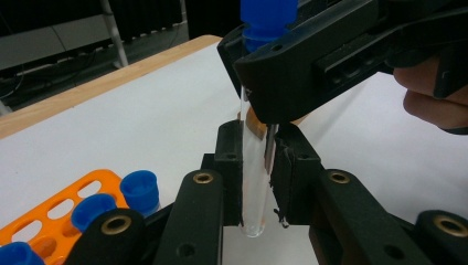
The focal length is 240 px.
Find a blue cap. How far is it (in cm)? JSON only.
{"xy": [98, 203], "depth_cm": 10.0}
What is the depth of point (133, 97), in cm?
37.8
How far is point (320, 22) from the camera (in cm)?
6.3
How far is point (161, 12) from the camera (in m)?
2.267
